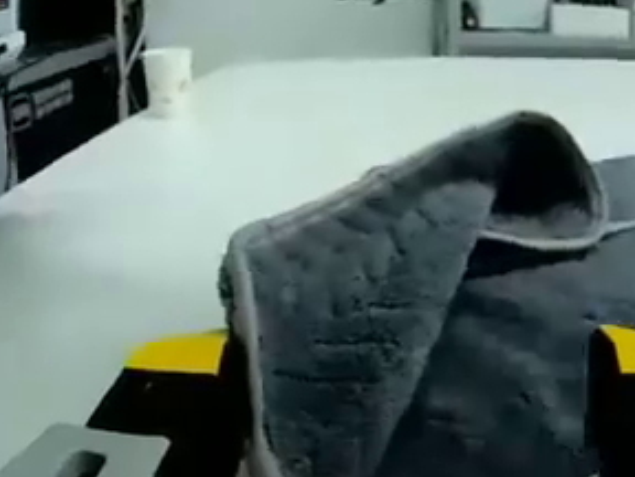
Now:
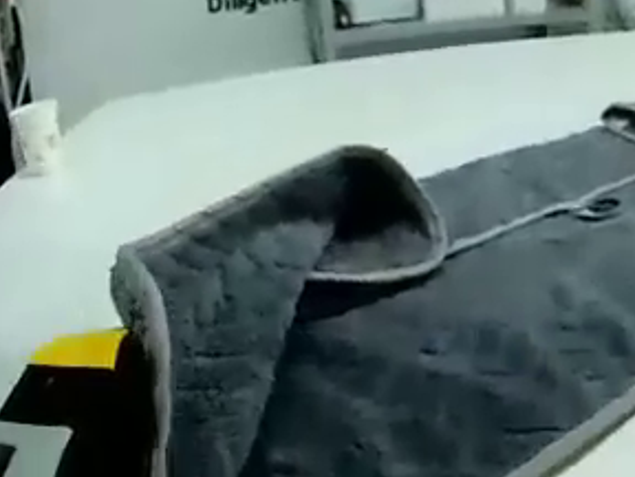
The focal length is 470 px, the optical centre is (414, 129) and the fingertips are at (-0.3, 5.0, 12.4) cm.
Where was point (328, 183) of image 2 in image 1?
[494, 149]
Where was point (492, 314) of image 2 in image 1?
out of view
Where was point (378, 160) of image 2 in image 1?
[550, 127]
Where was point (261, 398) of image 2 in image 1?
[425, 349]
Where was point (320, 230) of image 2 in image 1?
[487, 191]
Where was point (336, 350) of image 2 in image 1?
[496, 306]
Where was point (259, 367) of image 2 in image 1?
[429, 318]
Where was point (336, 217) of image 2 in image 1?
[498, 183]
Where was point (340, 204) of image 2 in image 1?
[503, 170]
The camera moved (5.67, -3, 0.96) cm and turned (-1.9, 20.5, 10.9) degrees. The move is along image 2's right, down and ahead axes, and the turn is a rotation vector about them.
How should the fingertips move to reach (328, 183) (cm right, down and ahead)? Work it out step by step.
Same point in image 1: (494, 149)
Lens distortion: too large to triangulate
Depth ≈ 25.2 cm
Right of the camera = (x - centre x) × depth / focal length = (328 - 414) × 25.2 / 470 = -4.6 cm
Down from the camera = (y - centre y) × depth / focal length = (183 - 129) × 25.2 / 470 = 2.9 cm
Offset = (right, down, depth) - fingertips = (-4.6, 2.9, 25.2) - (-0.3, 5.0, 12.4) = (-4.3, -2.1, 12.8) cm
Between the fingers? no
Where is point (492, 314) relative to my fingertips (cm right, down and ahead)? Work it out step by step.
Same point in image 1: out of view, so can't triangulate
Depth ≈ 21.4 cm
Right of the camera ≈ 3.8 cm
Down from the camera ≈ 9.0 cm
Offset = (right, down, depth) - fingertips = (3.8, 9.0, 21.4) - (-0.3, 5.0, 12.4) = (4.1, 4.0, 9.0) cm
Between the fingers? no
